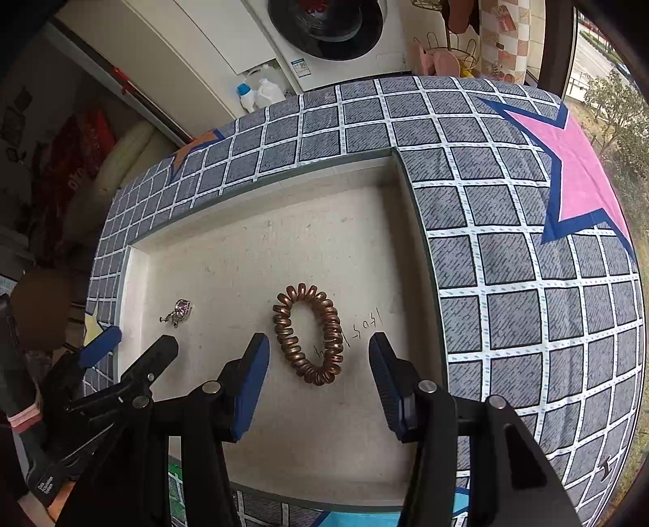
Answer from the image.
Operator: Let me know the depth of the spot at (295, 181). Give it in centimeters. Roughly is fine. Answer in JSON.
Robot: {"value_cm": 17}
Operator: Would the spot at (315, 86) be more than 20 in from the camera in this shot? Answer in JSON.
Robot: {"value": true}
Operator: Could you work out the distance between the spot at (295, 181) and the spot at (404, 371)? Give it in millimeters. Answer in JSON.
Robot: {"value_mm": 140}
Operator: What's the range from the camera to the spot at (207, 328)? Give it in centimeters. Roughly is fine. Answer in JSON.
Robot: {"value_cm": 19}
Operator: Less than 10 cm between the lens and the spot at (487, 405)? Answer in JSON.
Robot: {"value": true}
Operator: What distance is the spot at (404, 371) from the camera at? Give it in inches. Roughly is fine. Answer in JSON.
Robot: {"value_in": 3}
